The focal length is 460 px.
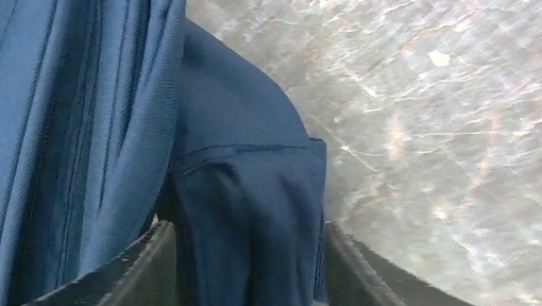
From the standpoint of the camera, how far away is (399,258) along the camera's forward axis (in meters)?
0.23

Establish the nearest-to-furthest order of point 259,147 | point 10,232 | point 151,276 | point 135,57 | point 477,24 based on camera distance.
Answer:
point 151,276
point 10,232
point 135,57
point 259,147
point 477,24

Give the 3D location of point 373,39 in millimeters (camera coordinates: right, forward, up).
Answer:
(58, 267, 64)

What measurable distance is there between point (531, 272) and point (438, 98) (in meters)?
0.10

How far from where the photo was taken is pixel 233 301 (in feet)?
0.54

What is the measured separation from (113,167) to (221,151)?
1.98 inches

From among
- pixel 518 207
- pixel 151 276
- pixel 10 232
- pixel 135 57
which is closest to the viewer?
pixel 151 276

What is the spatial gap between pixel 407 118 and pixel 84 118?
171 millimetres

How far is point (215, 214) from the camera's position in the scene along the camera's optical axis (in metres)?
0.17

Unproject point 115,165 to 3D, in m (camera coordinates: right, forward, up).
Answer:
(-0.046, 0.135, -0.004)

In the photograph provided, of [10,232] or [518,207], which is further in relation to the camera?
[518,207]

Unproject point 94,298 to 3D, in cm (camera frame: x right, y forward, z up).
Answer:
(-3.2, 8.1, -2.7)

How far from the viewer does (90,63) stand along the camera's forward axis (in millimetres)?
149

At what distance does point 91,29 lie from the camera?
0.15m

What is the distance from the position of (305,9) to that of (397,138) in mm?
96

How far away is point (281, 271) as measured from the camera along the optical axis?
6.93 inches

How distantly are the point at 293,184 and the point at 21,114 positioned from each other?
10.3 centimetres

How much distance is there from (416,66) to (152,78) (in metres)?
0.16

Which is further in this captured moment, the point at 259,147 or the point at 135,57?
the point at 259,147

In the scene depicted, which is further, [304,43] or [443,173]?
[304,43]

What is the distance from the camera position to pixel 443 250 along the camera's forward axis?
0.23 metres

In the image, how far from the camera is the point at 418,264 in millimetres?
230

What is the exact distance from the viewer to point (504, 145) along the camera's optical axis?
0.24 metres
